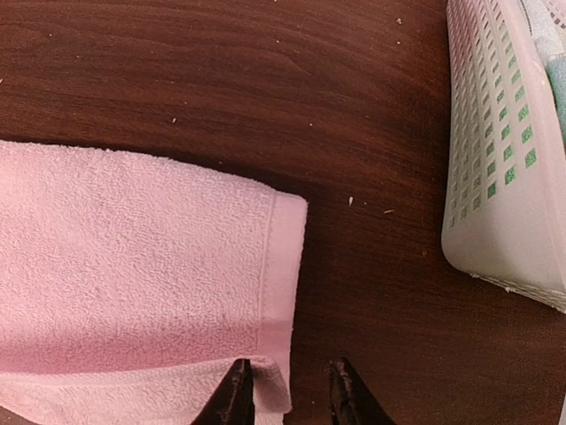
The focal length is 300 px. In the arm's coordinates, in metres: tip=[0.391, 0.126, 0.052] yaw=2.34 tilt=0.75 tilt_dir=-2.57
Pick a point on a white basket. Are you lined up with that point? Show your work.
White basket: at (504, 227)
Going straight down, the gripper lands at: (279, 357)
Offset right in the image ≈ 0.077 m
Offset up in the image ≈ 0.045 m
Image right, in the arm's axes = (cos(yaw), sin(yaw)) = (cos(2.34), sin(2.34)) = (-0.696, 0.718)
Image up, in the arm's axes = (-sin(yaw), cos(yaw)) = (-0.718, -0.696)
Move = offset right × image right + offset up × image up = 0.077 × (-0.696, 0.718) + 0.045 × (-0.718, -0.696) = (-0.086, 0.024) m
Goal = tip + move = (0.391, 0.126) + (-0.086, 0.024) = (0.305, 0.150) m
Length of the move = √((-0.086)² + 0.024²) = 0.089 m
Lined up (within 0.02 m)? 0.089 ≥ 0.02, so no
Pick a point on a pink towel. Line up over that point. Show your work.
Pink towel: at (150, 269)
Going straight down, the gripper lands at: (279, 357)
Offset right in the image ≈ -0.059 m
Offset up in the image ≈ 0.037 m
Image right, in the arm's axes = (cos(yaw), sin(yaw)) = (cos(2.34), sin(2.34)) = (-0.696, 0.718)
Image up, in the arm's axes = (-sin(yaw), cos(yaw)) = (-0.718, -0.696)
Move = offset right × image right + offset up × image up = -0.059 × (-0.696, 0.718) + 0.037 × (-0.718, -0.696) = (0.014, -0.068) m
Goal = tip + move = (0.391, 0.126) + (0.014, -0.068) = (0.405, 0.058) m
Length of the move = √(0.014² + (-0.068)²) = 0.069 m
Lined up already (within 0.02 m)? 0.069 ≥ 0.02, so no
